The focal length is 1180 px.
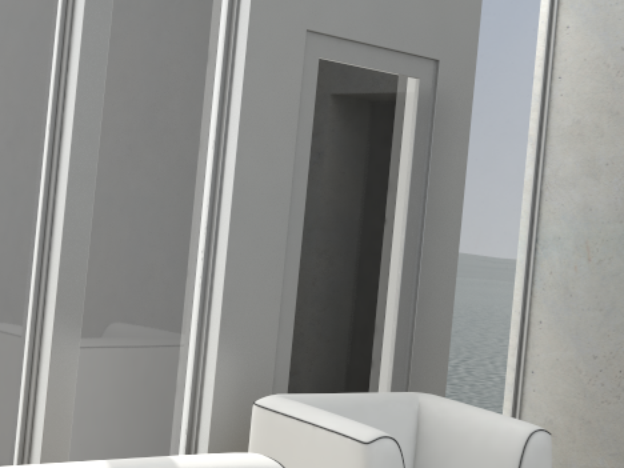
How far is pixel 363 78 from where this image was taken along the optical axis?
5.10 meters

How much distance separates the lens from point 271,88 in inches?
187

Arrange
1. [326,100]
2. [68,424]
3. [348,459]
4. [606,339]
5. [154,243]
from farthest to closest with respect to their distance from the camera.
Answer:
[606,339] > [326,100] > [154,243] > [68,424] > [348,459]

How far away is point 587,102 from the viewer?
19.2 ft

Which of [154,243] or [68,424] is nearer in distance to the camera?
[68,424]

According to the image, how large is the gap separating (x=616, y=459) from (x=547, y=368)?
0.57 meters

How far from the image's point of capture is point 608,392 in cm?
566

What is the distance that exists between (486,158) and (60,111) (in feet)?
7.69

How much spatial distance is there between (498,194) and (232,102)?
174 centimetres

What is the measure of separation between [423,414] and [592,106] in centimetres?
218

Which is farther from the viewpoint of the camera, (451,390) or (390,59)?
(451,390)

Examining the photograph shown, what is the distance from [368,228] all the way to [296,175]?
0.49 meters

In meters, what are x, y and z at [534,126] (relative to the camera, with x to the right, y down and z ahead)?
(1.13, -0.55, 6.01)

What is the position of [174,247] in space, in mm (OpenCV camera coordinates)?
(-539, 51, 4628)

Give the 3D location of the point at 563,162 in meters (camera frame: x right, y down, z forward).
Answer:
(1.26, -0.36, 5.93)

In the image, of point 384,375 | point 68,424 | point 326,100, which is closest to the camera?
point 68,424

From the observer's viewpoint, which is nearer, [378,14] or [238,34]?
[238,34]

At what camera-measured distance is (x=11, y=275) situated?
4.19m

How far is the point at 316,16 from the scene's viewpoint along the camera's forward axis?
4867mm

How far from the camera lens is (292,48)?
15.7ft

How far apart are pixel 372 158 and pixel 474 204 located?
31.7 inches

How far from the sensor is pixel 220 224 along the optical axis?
4701mm

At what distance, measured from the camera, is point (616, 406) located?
562 cm
